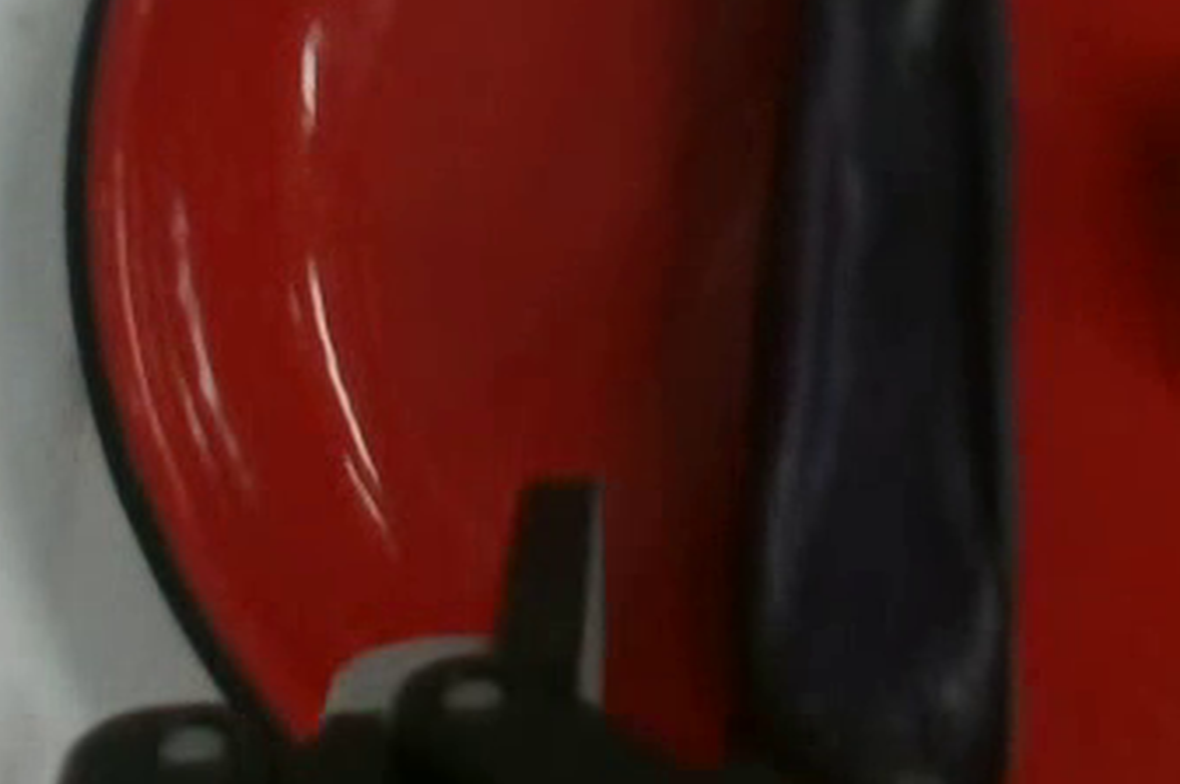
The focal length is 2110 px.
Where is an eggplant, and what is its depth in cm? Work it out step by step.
Position in the image: (884, 467)
Endpoints: (782, 164), (1006, 164)
Size in the image = 1006 − 782 = 224 px
Real size ≈ 2.9 cm
Distance = focal length × real size / size in the image = 2110 × 2.9 / 224 = 27.3 cm
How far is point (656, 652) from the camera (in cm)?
28.6
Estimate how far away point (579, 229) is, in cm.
30.7
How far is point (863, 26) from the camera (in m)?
0.280
